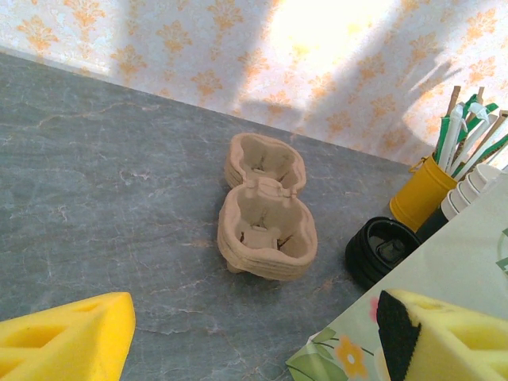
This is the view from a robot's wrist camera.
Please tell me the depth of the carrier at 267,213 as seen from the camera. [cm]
37.7 centimetres or so.
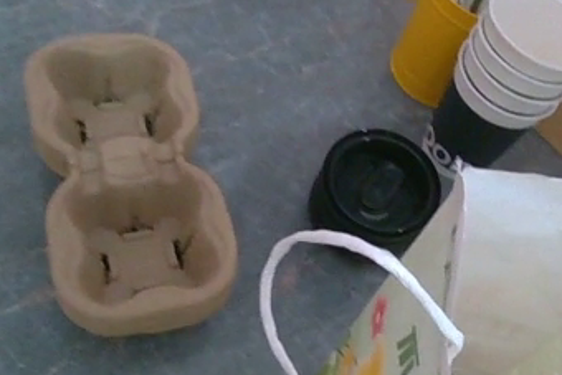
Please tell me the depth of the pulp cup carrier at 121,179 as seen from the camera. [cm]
40.6 centimetres or so.
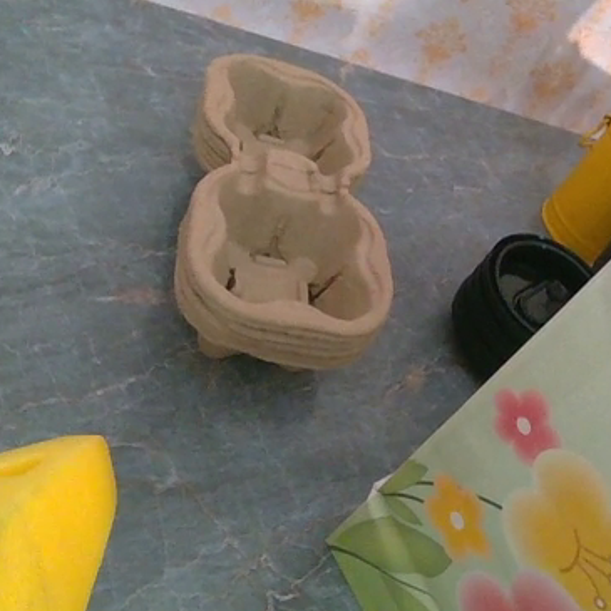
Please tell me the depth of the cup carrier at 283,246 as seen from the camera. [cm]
37.1 centimetres or so.
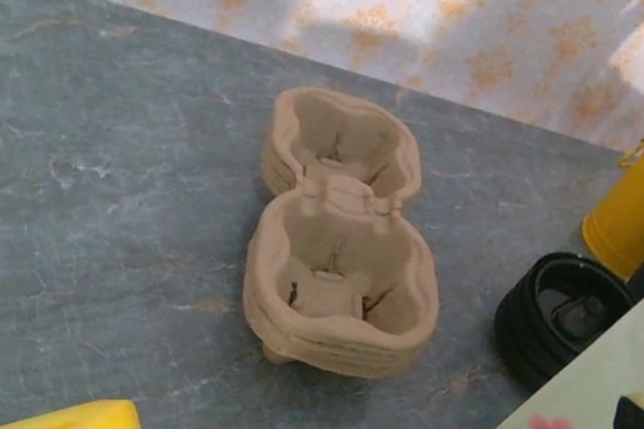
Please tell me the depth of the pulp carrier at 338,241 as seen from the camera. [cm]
37.3 centimetres or so.
